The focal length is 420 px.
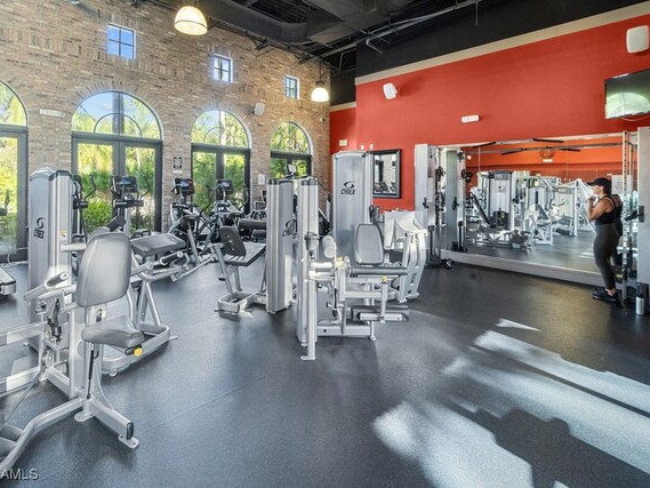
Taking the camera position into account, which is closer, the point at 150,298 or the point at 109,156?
the point at 150,298

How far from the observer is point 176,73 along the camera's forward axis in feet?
29.4

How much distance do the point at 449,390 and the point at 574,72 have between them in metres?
5.77

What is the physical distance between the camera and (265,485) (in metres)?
1.94

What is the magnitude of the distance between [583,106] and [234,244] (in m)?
5.52

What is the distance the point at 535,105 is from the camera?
6.82m

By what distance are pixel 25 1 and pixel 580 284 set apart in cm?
992

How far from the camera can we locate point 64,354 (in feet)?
9.80

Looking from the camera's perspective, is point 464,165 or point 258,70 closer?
point 464,165

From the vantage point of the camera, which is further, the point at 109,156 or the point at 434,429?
the point at 109,156

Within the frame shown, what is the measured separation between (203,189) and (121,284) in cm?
777

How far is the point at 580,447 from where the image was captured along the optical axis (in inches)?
88.8

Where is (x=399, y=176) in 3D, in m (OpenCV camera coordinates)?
(1.58, -1.44, 8.99)

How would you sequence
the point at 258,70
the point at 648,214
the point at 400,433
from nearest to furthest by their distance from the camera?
the point at 400,433, the point at 648,214, the point at 258,70

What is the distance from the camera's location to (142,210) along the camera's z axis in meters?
8.74

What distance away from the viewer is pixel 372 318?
3655 millimetres

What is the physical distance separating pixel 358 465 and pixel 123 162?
8.02 metres

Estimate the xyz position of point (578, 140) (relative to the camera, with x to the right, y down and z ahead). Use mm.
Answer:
(3962, -1624, 6591)

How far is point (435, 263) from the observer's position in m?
7.58

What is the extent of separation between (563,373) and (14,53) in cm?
884

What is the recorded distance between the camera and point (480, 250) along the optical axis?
26.5 feet

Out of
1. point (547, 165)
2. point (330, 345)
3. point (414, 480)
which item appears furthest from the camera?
point (547, 165)

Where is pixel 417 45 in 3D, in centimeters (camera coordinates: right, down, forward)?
(188, -403, 856)
